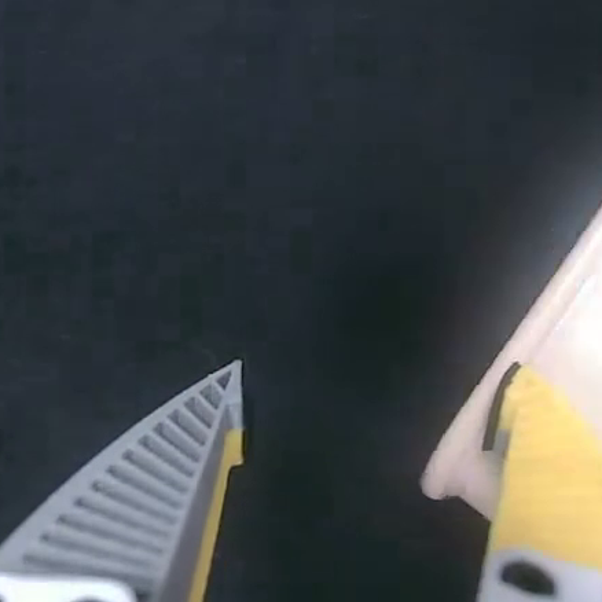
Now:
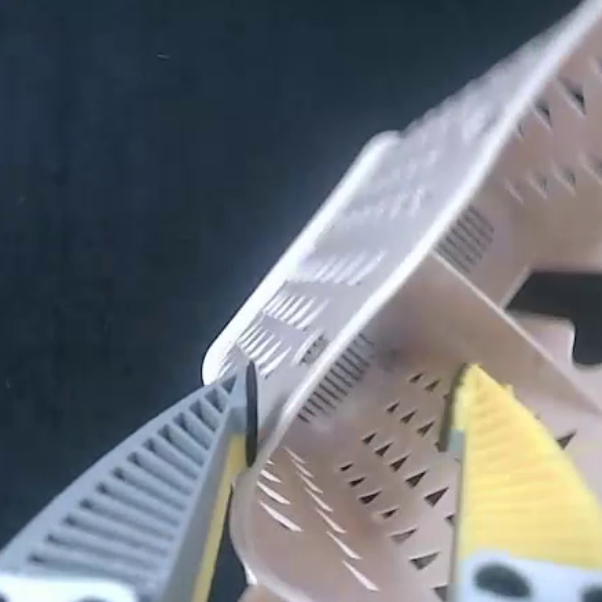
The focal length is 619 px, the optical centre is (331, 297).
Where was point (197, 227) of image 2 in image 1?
[498, 184]
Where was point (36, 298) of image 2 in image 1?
[206, 223]
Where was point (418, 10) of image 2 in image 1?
out of view
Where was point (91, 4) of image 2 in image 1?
out of view
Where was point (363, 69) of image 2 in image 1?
out of view
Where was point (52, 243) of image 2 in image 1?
[259, 139]
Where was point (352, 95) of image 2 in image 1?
out of view
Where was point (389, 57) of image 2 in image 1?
out of view
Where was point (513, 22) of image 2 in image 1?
out of view
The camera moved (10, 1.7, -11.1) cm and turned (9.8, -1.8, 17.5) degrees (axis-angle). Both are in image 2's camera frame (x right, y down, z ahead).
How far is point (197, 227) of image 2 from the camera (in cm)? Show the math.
Same point in image 1: (498, 184)
Lens distortion: small
Without the rotation = (498, 184) rotated by (-9.8, 1.8, -17.5) degrees = (489, 242)
Disparity in x = 489 − 197 = 292 px
Pixels from centre = 489 − 331 = 158 px
Depth = (focal length × move right − pixels from centre × move ahead) / disparity = (619 × 10 − 158 × (-11.1)) / 292 = (6190 − (-1753.8)) / 292 = 7943.8 / 292 = 27.2 cm
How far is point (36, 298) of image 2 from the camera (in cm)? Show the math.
Same point in image 1: (206, 223)
Lens distortion: small
Without the rotation = (206, 223) rotated by (-9.8, 1.8, -17.5) degrees = (226, 366)
Disparity in x = 226 − 36 = 190 px
Pixels from centre = 226 − 331 = -105 px
Depth = (focal length × move right − pixels from centre × move ahead) / disparity = (619 × 10 − (-105) × (-11.1)) / 190 = (6190 − 1165.5) / 190 = 5024.5 / 190 = 26.4 cm
